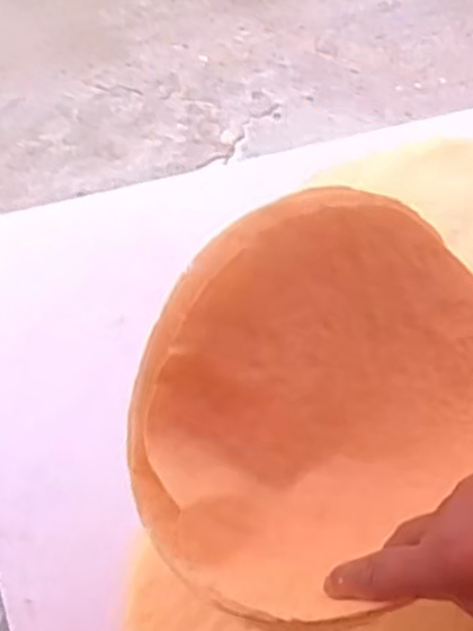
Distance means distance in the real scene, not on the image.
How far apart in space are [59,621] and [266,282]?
28.7 cm

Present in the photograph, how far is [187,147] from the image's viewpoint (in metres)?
2.674

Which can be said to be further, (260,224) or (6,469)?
(6,469)

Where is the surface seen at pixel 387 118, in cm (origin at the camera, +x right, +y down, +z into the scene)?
(52.2, -66.4, 266.0)

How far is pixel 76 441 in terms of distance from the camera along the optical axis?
26.30 inches

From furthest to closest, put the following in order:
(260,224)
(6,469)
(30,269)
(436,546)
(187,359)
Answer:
(30,269)
(6,469)
(260,224)
(187,359)
(436,546)

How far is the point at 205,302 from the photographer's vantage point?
455 millimetres

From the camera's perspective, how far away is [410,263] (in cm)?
55.5

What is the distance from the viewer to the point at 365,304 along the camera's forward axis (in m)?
0.520

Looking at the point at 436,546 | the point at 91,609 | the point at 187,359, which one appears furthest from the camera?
the point at 91,609

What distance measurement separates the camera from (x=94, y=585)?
21.71 inches

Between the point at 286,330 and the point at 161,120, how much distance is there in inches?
95.51

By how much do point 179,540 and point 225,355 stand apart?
117mm

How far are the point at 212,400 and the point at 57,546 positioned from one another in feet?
0.725

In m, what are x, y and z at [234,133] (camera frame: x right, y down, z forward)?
(0.005, -0.610, 2.720)

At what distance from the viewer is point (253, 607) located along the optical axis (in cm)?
35.8

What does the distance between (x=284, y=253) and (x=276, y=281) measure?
0.064 feet

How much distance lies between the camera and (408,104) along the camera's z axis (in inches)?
108.71

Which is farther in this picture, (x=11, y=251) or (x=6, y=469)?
(x=11, y=251)

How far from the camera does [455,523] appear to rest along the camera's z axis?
323 mm

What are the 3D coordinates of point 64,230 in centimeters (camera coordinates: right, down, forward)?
(-19.1, -9.3, 91.9)

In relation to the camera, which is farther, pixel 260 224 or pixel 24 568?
pixel 24 568

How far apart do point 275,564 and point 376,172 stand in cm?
58.7
